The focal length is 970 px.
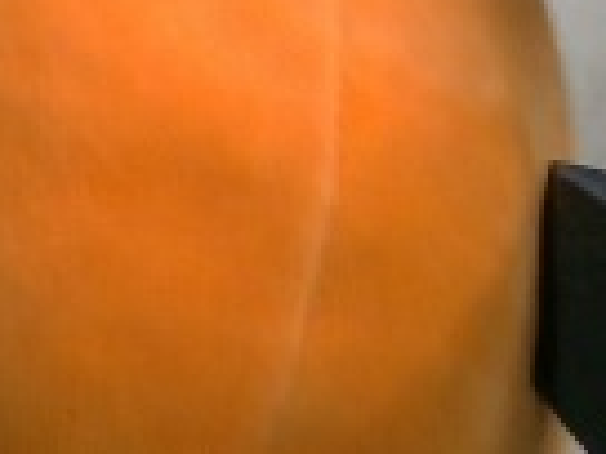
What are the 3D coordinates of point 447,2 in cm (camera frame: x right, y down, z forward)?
(1.3, -2.1, 9.1)

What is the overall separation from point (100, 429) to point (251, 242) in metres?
0.020

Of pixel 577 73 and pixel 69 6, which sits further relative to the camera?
pixel 577 73

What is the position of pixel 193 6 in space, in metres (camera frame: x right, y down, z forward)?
(-0.009, -0.019, 0.081)

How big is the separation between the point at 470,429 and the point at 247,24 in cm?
4.1

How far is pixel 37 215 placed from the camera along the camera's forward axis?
0.251 ft

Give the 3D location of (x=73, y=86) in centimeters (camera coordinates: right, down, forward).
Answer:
(-1.9, -1.1, 7.6)

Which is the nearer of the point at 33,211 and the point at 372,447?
the point at 33,211

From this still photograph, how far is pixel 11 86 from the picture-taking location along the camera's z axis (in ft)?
0.279

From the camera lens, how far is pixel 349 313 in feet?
0.269

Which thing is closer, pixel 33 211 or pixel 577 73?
pixel 33 211

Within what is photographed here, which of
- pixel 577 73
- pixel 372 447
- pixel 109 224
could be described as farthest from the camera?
pixel 577 73

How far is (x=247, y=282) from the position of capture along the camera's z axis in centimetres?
7.8

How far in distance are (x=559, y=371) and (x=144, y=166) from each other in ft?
0.152

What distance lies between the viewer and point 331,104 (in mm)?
80

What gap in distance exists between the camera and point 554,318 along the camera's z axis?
0.325 ft

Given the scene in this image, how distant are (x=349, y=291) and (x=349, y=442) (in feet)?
0.073

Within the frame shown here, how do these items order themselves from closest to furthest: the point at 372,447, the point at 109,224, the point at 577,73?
the point at 109,224
the point at 372,447
the point at 577,73

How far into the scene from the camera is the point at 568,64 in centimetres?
28.5

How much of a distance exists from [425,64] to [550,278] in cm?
2.6

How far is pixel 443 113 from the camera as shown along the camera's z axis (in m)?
0.088

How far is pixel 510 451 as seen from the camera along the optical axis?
98 mm
